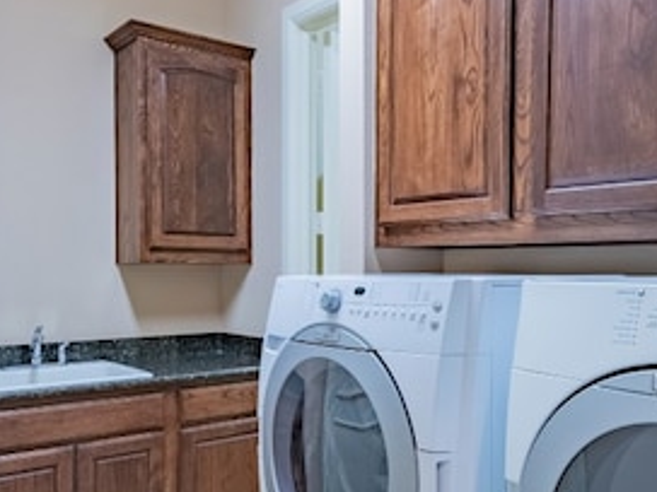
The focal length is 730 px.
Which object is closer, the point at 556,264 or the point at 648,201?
the point at 648,201

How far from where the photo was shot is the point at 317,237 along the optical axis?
3.22 m

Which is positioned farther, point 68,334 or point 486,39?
point 68,334

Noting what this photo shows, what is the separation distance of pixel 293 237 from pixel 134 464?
1.11 metres

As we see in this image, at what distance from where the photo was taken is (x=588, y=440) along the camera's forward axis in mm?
997

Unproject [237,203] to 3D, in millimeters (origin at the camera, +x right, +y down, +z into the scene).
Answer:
(-393, -184, 3359)

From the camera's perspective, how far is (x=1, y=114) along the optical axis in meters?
3.09

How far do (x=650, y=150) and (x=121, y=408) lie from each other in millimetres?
2003

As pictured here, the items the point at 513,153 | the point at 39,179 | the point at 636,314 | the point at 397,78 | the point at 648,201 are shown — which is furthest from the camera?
the point at 39,179

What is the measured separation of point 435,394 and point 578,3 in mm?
845

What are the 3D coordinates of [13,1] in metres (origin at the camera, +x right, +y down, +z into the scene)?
(-1.25, -0.98, 3.13)

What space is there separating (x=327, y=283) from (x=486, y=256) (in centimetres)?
69

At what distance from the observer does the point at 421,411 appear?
1.27m

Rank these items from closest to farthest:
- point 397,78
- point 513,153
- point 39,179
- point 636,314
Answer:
1. point 636,314
2. point 513,153
3. point 397,78
4. point 39,179

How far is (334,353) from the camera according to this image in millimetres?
1483

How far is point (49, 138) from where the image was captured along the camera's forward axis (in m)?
3.19

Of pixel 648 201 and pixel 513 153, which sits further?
pixel 513 153

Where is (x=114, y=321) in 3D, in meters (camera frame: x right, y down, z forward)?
(-0.93, 0.34, 3.35)

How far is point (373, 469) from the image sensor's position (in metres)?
1.42

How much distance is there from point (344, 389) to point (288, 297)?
0.26m

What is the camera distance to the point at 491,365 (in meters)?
1.27

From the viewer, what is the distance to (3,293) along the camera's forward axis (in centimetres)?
307

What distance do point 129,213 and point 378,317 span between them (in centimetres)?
211
